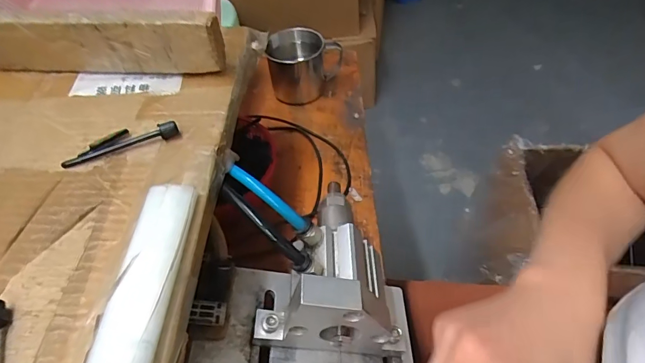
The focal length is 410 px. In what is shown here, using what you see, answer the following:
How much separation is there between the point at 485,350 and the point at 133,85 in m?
0.299

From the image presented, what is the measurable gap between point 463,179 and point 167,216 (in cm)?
130.6

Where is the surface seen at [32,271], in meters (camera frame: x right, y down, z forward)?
(-0.152, 0.047, 0.213)

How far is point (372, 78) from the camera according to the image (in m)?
1.570

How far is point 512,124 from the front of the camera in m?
1.933

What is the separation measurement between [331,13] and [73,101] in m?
1.258

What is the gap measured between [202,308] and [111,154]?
118 mm

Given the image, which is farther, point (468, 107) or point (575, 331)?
point (468, 107)

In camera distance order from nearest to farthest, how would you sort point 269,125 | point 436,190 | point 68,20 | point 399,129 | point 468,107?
point 68,20 < point 269,125 < point 436,190 < point 399,129 < point 468,107

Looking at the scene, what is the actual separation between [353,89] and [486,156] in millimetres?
1604

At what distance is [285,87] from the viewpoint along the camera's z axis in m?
0.529

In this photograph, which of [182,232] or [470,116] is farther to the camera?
[470,116]

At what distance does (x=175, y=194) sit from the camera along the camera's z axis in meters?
0.232

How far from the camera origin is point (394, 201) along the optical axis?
4.302 feet

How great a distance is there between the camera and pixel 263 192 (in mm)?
267

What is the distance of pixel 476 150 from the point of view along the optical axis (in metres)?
1.951

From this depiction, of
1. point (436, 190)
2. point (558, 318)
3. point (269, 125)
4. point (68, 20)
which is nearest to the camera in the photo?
point (558, 318)

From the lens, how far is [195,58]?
309mm

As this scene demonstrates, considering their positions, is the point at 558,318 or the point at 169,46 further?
the point at 169,46

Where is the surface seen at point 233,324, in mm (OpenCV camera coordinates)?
(-62, 99, 283)

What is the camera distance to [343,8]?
1.381m

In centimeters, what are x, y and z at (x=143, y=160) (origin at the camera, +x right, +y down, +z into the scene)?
(-11.6, -1.4, 26.2)

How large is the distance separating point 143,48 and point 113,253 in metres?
0.165
